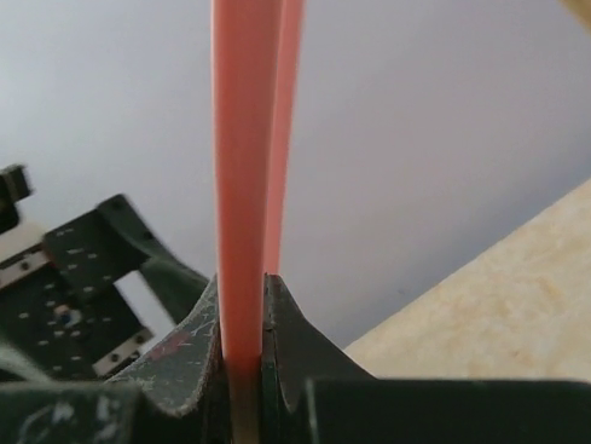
The spot at pixel 32,225 — depth?
A. 32.9 cm
B. 307.4 cm
C. 145.9 cm
D. 69.2 cm
Answer: A.
Report the depth value at the spot at pixel 488,131.
A. 70.0 cm
B. 117.6 cm
Answer: A.
Please compute the straight-line distance between the spot at pixel 534,94 and the spot at pixel 311,125.
A. 29.0 cm
B. 42.5 cm
Answer: A.
For this image, determine the depth of the spot at pixel 573,143.
A. 69.5 cm
B. 36.6 cm
Answer: A.
What's the camera's distance to the spot at pixel 477,109?
A. 121.6 cm
B. 213.7 cm
C. 375.4 cm
D. 69.2 cm
Answer: D.
Please compute the straight-line distance between the spot at pixel 32,225 and the spot at pixel 573,143.
A. 143.0 cm
B. 65.5 cm
Answer: B.
Tell me the distance between the camera and the spot at pixel 311,125.
A. 153.9 cm
B. 327.2 cm
C. 34.0 cm
D. 72.4 cm
Answer: D.
Would you say the spot at pixel 18,90 lies more than 120 cm from where the camera is?
A. No
B. Yes
Answer: A.
